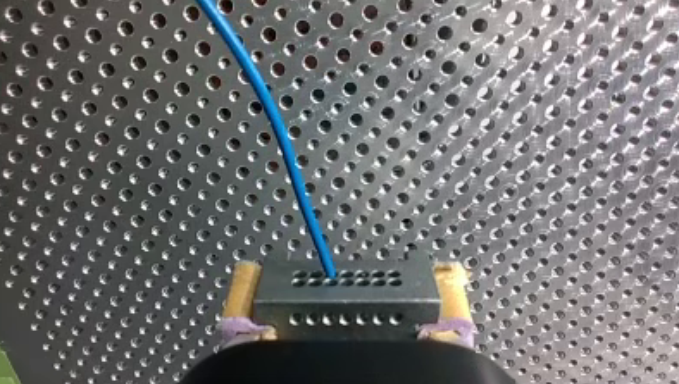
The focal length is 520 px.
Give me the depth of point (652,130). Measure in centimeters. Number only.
32.8
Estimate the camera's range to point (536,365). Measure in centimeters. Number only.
40.7
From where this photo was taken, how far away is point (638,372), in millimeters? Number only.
410
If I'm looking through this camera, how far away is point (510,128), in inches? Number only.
12.9
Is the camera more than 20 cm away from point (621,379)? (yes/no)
Yes.
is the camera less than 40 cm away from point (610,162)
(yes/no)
Yes.
